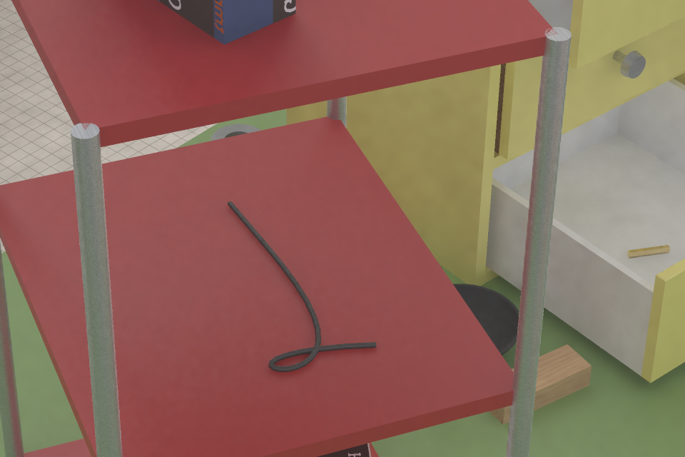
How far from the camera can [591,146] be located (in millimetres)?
2185

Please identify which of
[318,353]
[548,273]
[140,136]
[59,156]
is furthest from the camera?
[59,156]

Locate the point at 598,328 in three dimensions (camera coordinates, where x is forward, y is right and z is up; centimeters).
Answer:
(191.6, 24.5, -9.6)

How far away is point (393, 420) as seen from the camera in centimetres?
140.5

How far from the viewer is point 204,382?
1.43 m

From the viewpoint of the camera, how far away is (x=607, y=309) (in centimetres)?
189.3

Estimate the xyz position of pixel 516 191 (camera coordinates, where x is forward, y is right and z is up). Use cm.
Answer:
(211.6, 18.4, 3.9)

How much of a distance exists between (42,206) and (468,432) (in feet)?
1.58

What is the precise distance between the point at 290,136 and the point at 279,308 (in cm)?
22.4

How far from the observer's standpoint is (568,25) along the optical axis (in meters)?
1.78

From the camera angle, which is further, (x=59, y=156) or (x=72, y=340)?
(x=59, y=156)

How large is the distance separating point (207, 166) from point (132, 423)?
0.31m

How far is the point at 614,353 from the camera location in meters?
1.91

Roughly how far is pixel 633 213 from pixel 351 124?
310mm

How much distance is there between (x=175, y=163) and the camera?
5.395ft

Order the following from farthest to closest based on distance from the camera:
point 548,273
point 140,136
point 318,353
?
1. point 548,273
2. point 318,353
3. point 140,136

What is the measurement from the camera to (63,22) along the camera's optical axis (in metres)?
1.25

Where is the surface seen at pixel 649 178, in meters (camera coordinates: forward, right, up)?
(2.138, 0.328, 0.053)

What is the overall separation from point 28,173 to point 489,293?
1.58 metres

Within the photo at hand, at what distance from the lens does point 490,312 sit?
1.97 m

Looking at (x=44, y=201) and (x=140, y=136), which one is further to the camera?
(x=44, y=201)

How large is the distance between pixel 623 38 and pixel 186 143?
584 mm
